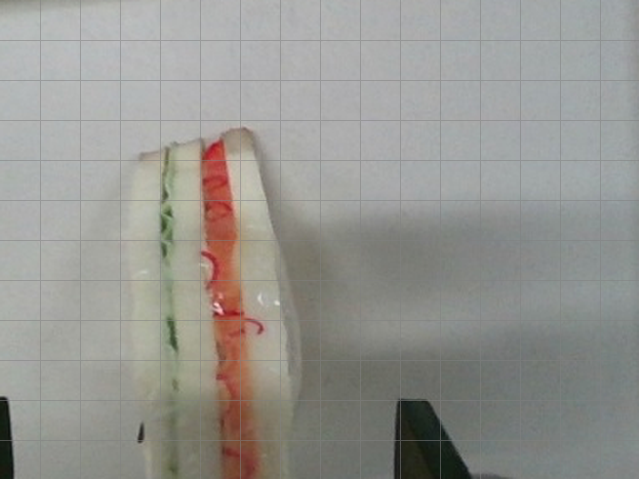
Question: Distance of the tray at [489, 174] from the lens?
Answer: Depth: 27.1 cm.

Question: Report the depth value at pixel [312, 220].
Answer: That's 26.8 cm.

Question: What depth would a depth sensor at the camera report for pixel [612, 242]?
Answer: Somewhere near 28.0 cm.

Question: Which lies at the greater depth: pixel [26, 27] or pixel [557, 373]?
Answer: My answer is pixel [557, 373].

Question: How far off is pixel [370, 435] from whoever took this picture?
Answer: It's 28.7 cm away.

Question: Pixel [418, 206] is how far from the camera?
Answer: Looks like 27.1 cm.

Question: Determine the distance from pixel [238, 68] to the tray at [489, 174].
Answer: Estimated: 11.0 cm.

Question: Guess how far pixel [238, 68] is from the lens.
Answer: Pixel [238, 68] sits about 25.4 cm away.

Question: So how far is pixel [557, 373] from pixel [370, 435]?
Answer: Estimated: 8.3 cm.

